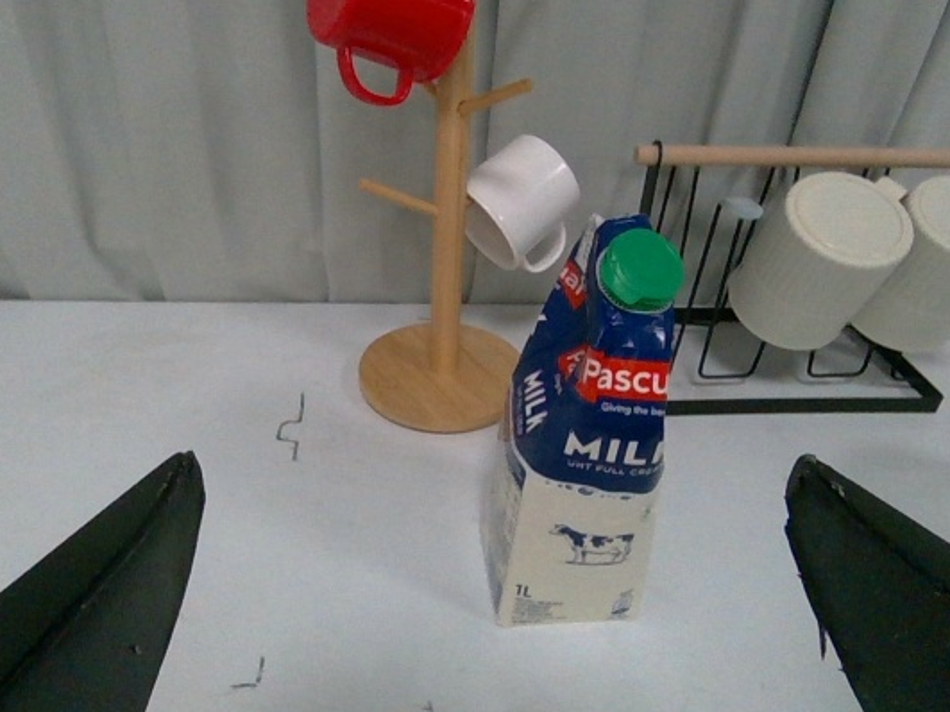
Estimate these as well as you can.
The distance from the camera to the red mug at (390,2) is 0.357 m.
The separation between the fingertips and the cup at (823,249) measures 0.392 m.
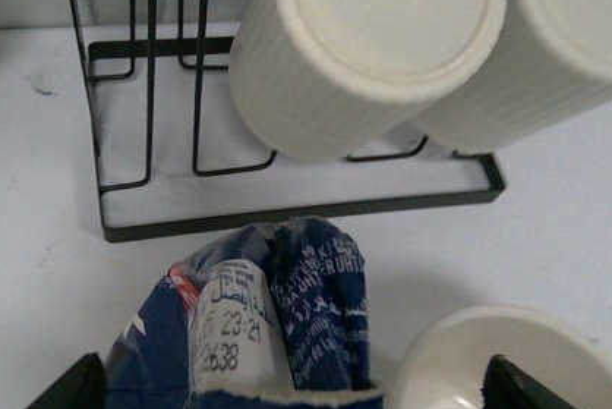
The distance from the camera to the white mug at (378,8) is 0.173 m.
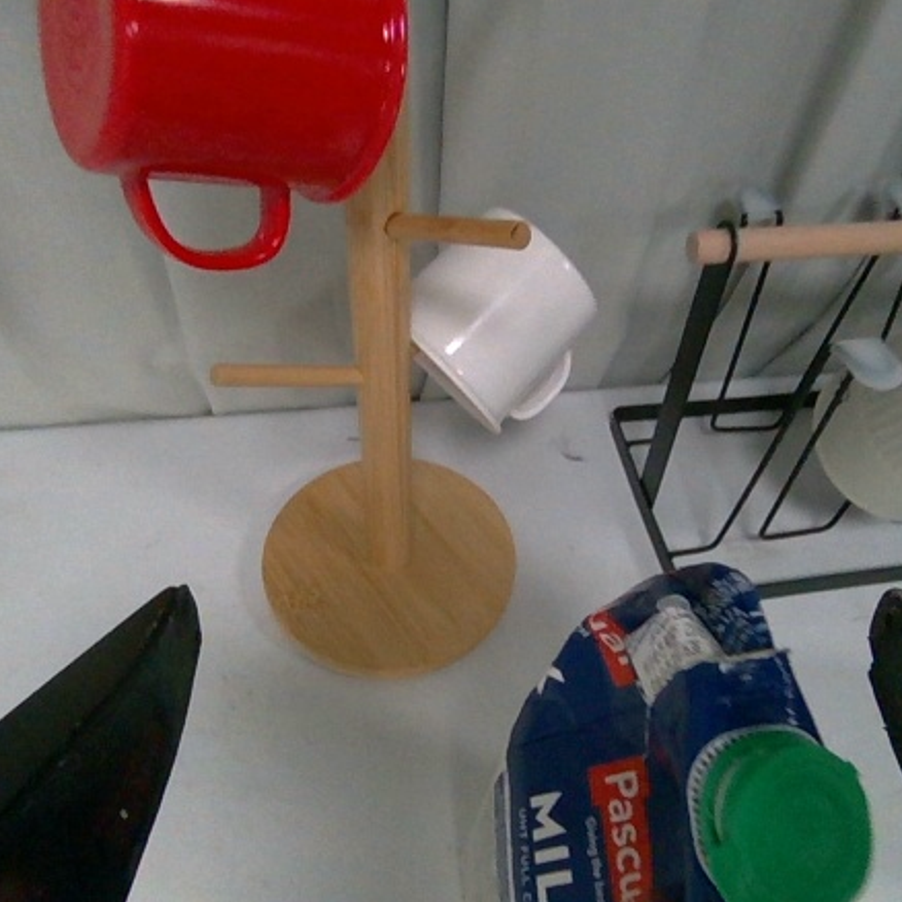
The distance from the camera to the cup at (501,316) is 0.315 m.
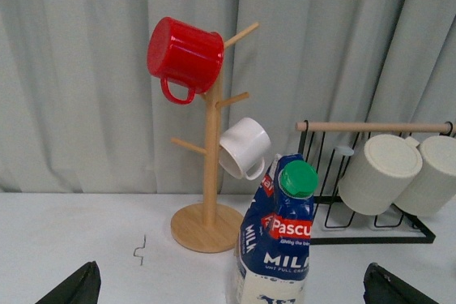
The distance from the camera to the wooden mug tree is 0.524 m.
